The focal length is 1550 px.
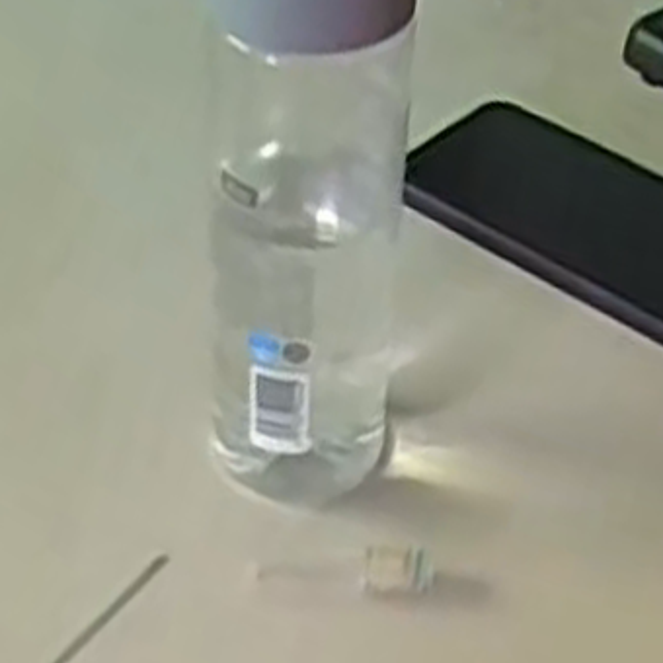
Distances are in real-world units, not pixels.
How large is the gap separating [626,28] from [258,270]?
1.065ft

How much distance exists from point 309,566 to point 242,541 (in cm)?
2.4

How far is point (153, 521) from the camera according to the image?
1.591 ft

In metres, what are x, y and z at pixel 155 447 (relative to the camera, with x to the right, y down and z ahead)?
(-0.059, 0.039, 0.512)

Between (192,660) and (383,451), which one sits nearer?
(192,660)

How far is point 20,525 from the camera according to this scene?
0.479 metres

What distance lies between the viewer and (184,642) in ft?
1.484

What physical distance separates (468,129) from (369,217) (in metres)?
0.222

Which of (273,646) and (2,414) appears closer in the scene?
(273,646)

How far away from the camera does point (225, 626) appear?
45.8 centimetres

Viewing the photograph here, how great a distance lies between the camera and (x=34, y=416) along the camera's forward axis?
0.515 metres

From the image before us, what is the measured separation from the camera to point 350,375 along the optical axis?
513 mm

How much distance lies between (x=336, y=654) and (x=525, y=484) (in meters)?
0.093

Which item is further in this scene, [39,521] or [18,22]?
[18,22]

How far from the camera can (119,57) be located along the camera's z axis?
0.738 meters

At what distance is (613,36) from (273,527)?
13.01 inches

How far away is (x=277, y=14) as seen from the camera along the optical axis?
380 mm

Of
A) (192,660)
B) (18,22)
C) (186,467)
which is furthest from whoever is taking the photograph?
(18,22)

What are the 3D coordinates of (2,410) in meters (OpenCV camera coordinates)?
(-0.110, 0.027, 0.517)

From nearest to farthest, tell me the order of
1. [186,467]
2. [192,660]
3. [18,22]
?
[192,660], [186,467], [18,22]

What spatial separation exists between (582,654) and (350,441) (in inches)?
4.26

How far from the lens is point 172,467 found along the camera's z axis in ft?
1.659

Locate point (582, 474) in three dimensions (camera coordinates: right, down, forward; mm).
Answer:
(83, 48, 512)
